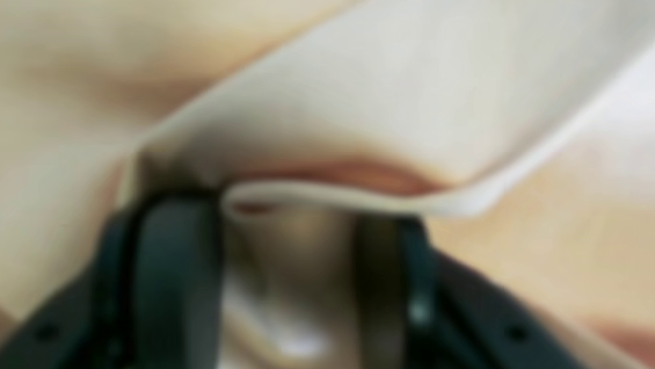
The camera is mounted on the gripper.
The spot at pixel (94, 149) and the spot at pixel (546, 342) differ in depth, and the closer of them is the spot at pixel (546, 342).
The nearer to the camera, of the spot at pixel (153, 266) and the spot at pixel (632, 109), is the spot at pixel (153, 266).
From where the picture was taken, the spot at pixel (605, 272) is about 14.7 cm away.
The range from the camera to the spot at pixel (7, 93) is 13.8 cm.
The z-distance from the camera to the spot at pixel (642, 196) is 14.5 cm.
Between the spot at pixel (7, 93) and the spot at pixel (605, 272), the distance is 13.9 cm.
